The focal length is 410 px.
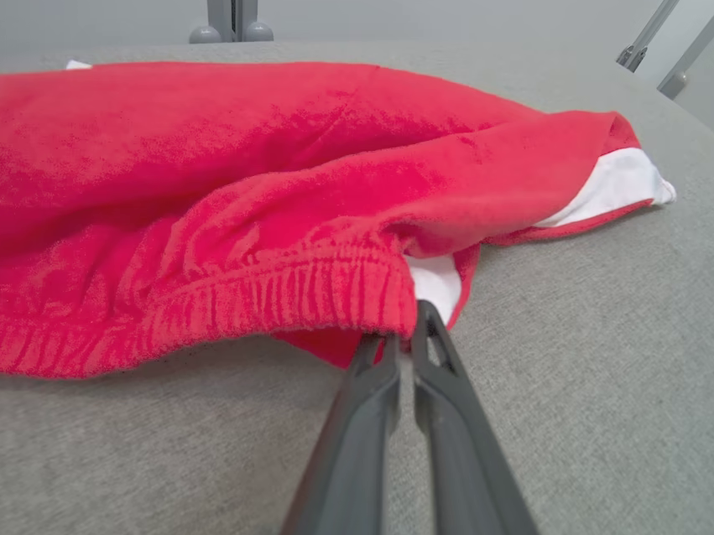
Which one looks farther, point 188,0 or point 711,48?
point 711,48

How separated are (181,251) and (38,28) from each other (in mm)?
485

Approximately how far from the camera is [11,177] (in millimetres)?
124

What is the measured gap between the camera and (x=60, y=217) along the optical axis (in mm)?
134

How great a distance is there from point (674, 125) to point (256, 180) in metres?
0.468

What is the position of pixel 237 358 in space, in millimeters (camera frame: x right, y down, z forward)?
(-41, 32, 154)

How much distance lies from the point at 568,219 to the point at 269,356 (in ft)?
0.552

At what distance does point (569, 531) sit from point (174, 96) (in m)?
0.207

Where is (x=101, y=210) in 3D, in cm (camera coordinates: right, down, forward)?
(-7.9, -1.8, 14.0)

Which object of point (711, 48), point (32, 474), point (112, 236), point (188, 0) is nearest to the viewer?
point (32, 474)

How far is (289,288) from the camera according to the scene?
108 millimetres

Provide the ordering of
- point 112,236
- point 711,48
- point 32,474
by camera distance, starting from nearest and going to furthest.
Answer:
point 32,474 < point 112,236 < point 711,48

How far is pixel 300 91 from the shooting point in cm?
16.0

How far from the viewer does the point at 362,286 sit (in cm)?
10.0

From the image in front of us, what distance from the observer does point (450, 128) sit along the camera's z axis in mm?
187

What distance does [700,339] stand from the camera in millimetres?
209

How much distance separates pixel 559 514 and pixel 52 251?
7.58 inches

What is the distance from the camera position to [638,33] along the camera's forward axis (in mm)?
897

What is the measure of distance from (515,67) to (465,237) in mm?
329

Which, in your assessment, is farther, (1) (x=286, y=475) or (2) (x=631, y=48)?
(2) (x=631, y=48)

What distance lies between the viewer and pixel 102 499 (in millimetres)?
124

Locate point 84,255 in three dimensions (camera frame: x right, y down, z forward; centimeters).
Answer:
(-8.5, -0.4, 14.0)

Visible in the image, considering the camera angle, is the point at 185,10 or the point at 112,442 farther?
the point at 185,10
